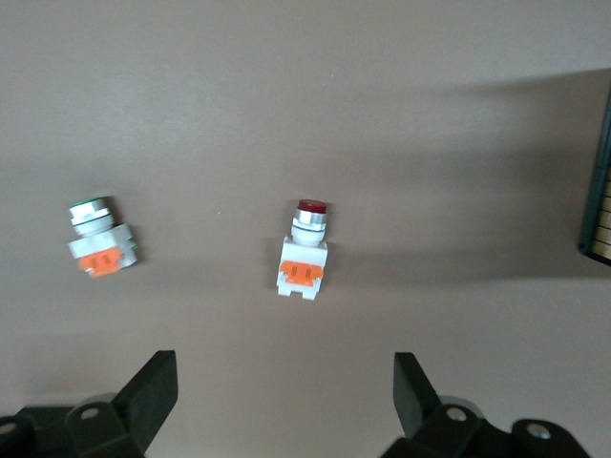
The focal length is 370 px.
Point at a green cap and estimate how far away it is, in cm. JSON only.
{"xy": [100, 240], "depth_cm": 30.1}
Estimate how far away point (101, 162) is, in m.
0.313
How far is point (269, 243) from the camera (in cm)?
33.2
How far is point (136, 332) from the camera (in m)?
0.353
